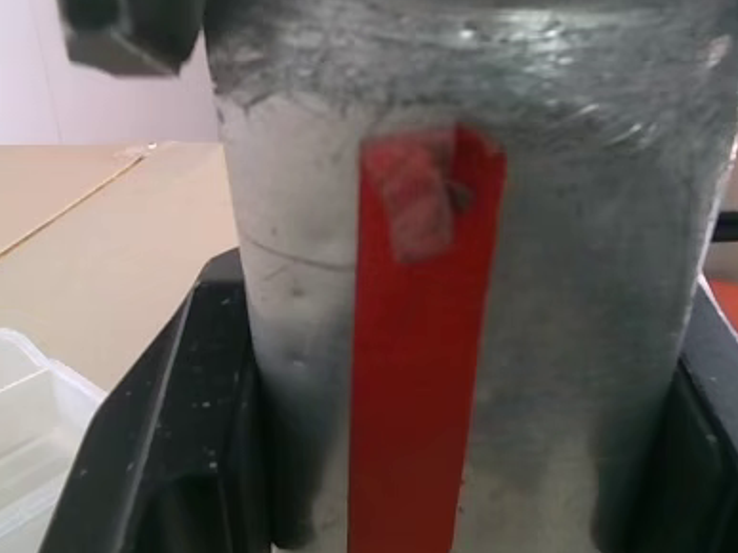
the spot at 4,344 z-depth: 27.5 cm
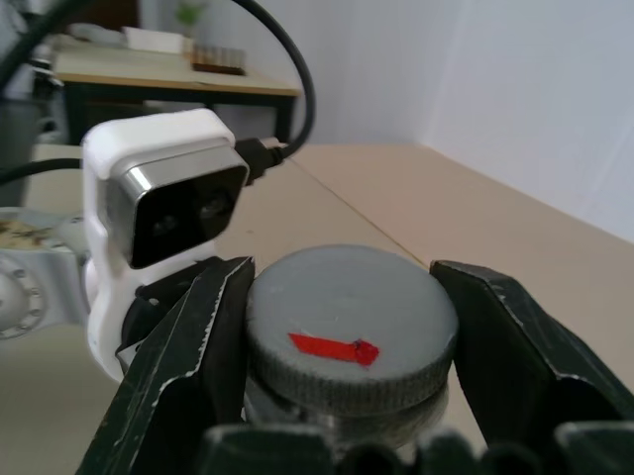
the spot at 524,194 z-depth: 74.2 cm
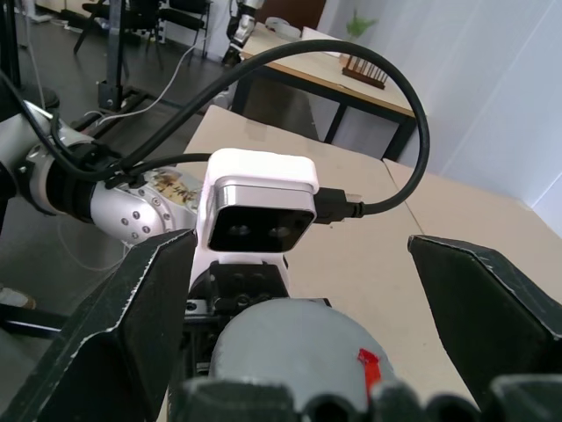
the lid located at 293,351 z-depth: 9.2 cm
